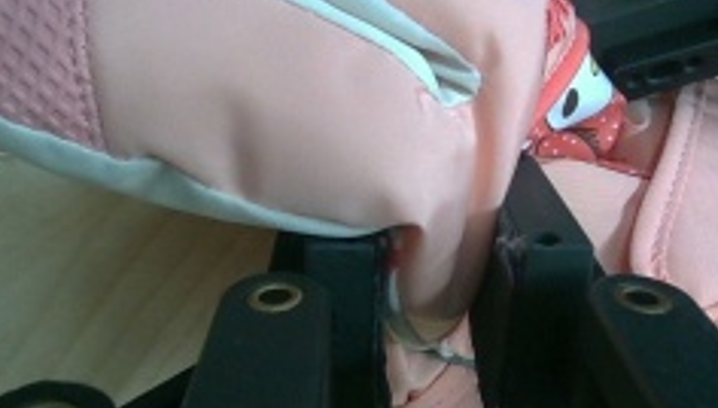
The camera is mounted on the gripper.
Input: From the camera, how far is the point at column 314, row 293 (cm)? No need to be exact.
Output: 7cm
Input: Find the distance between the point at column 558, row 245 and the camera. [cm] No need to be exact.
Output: 8cm
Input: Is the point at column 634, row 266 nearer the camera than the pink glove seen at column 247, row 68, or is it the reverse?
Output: the pink glove seen at column 247, row 68
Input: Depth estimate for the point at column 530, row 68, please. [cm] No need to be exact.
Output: 8cm
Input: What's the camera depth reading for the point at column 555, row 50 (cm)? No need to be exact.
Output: 10cm
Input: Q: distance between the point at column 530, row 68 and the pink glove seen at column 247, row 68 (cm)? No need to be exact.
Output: 4cm
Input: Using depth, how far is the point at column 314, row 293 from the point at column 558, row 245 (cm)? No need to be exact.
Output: 3cm
